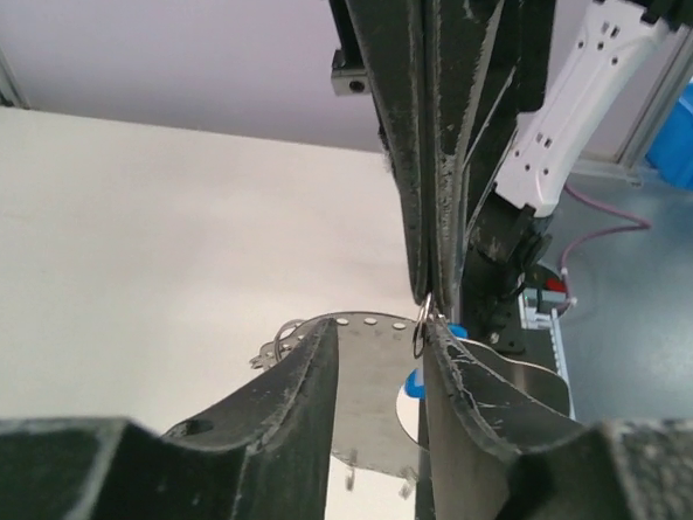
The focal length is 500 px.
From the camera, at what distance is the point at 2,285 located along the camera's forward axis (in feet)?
1.972

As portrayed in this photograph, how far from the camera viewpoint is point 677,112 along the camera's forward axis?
0.720 metres

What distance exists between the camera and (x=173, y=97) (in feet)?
2.782

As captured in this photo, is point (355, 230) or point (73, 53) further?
point (73, 53)

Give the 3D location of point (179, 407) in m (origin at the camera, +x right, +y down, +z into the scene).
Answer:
(-0.165, 0.146, 0.508)

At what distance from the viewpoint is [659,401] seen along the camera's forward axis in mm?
517

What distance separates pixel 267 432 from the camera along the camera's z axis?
0.230 ft

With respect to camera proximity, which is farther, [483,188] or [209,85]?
[209,85]

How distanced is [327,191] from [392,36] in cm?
60.7

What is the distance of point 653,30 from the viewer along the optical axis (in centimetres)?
39.3

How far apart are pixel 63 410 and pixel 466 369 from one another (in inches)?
20.28

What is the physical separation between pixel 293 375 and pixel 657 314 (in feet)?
2.089

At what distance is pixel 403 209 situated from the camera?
0.459 ft

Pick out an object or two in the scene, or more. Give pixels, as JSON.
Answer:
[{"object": "blue tag", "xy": [413, 387]}]

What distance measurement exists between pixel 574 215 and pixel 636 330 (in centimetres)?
20.2

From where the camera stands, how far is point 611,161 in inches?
31.54

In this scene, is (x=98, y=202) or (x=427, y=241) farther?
(x=98, y=202)

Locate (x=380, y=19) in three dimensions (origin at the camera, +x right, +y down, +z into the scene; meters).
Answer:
(0.009, -0.062, 0.129)
